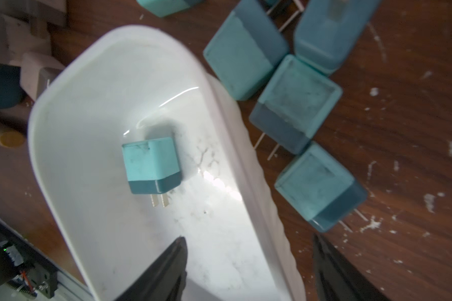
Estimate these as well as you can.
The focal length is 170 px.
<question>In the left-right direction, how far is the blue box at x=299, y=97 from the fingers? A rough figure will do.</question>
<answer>Right 35 millimetres.</answer>
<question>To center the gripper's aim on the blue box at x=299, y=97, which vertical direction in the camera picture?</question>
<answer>Up.</answer>
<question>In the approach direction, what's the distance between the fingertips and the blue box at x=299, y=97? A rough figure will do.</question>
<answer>42 millimetres.</answer>
